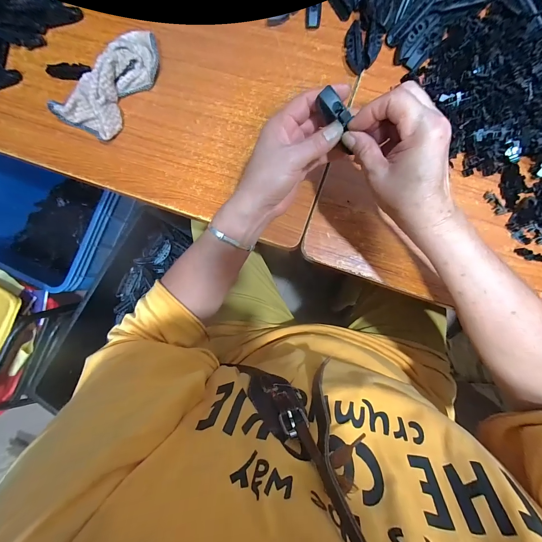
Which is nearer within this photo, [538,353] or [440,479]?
[440,479]

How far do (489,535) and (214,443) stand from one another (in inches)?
7.40

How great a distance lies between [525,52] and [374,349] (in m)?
0.455

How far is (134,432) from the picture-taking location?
6.95 inches

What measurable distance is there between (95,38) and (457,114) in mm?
586

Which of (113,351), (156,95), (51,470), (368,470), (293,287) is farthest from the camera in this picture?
(293,287)

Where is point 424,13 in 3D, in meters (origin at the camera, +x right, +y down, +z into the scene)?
(0.215, -0.360, 0.364)

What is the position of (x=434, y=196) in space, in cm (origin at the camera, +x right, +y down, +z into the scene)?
(14.0, -6.4, 22.3)

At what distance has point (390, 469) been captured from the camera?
0.678ft

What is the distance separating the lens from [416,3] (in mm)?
366

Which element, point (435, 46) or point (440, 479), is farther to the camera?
point (435, 46)

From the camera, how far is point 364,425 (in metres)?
0.235

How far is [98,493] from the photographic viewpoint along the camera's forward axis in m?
0.138

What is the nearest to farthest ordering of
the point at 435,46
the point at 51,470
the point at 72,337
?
the point at 51,470, the point at 435,46, the point at 72,337

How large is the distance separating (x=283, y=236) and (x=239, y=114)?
0.202 metres

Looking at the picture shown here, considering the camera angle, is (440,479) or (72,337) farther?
(72,337)

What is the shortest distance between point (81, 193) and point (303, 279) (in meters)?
0.839

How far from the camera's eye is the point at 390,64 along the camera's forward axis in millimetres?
380

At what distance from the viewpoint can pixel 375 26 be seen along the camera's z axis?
1.192 ft

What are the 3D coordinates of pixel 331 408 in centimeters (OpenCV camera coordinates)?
(5.6, 12.9, 24.4)

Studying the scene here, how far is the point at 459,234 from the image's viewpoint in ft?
0.750

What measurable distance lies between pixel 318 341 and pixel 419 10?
0.493 meters

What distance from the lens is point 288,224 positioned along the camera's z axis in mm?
370
